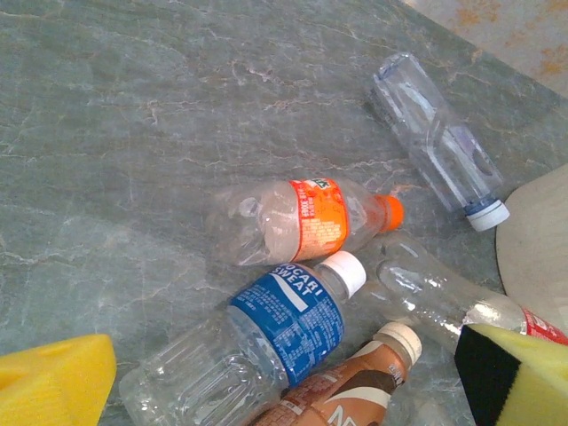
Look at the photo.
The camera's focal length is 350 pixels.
Do you agree or disagree: the gripper isn't to the left of the red label seen at <539, 328> in the wrist camera image. disagree
Suppose the frame were flipped horizontally; would the brown bottle seen at <348, 395> then be leftward of the blue-labelled bottle seen at <227, 370>? yes
If the image is turned a quarter turn clockwise, does the brown bottle seen at <348, 395> end up lower or higher than the blue-labelled bottle seen at <227, 370>? lower
Printing this photo line by line beginning at the top, would the red label seen at <539, 328> start printing earlier than the brown bottle seen at <348, 395>? yes
